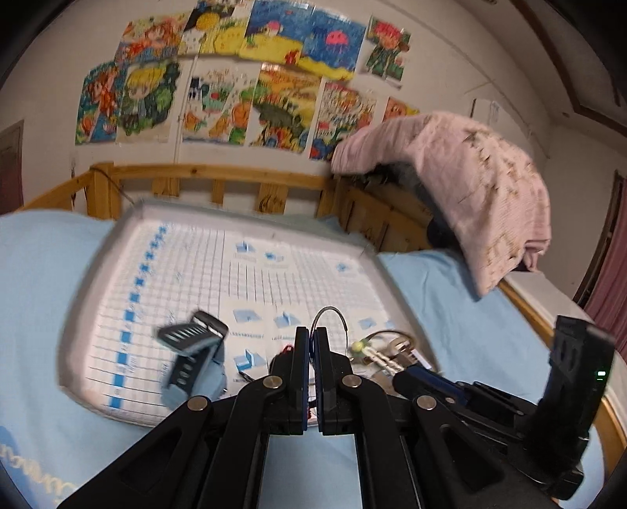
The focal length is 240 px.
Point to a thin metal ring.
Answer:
(328, 308)

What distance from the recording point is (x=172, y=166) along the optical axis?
75.5 cm

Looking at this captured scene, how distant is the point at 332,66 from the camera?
723 millimetres

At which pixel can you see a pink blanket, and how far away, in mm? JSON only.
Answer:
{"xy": [470, 184], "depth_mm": 376}

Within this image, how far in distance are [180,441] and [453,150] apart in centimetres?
59.1

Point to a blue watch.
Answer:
[192,352]

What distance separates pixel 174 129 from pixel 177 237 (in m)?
0.77

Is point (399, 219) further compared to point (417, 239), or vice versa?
point (399, 219)

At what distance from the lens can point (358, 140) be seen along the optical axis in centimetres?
77.7

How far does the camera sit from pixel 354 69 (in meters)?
0.75

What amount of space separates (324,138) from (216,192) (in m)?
0.50

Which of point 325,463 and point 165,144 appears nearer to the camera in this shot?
point 325,463

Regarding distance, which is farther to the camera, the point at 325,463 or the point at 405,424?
the point at 325,463

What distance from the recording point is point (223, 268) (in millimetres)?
249

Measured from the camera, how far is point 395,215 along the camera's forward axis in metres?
0.70

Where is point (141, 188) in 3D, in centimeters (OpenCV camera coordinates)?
(-67.3, -33.7, 74.9)

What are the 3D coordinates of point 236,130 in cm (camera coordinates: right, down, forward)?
(-28.7, -55.2, 79.2)

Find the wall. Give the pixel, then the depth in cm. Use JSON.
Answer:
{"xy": [225, 160], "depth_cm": 84.5}

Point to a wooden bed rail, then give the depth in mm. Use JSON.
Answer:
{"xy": [220, 184], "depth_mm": 854}

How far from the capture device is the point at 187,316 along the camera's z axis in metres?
0.19

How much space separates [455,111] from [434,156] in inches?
38.75

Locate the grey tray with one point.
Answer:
(78, 313)

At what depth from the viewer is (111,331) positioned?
146 mm
